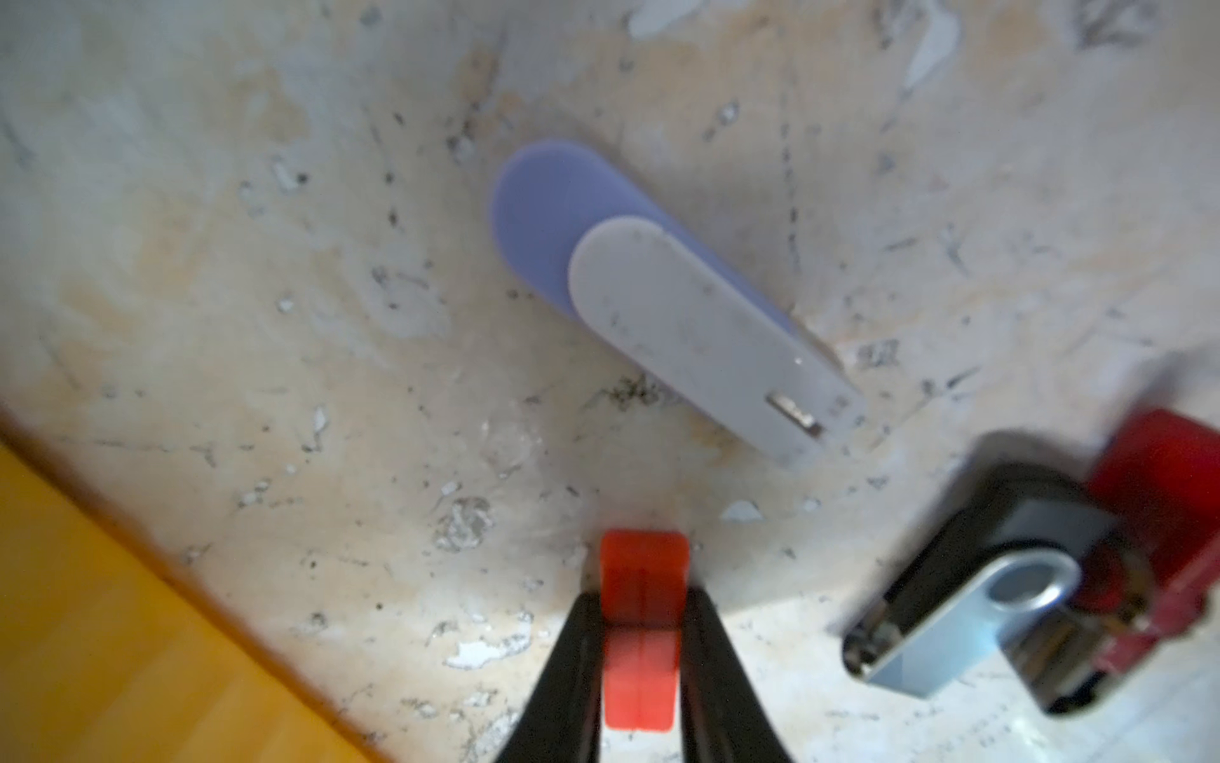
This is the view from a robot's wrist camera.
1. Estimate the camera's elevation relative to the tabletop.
It's 6.2 centimeters up.
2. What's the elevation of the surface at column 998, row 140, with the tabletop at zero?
It's 0.0 centimeters up.
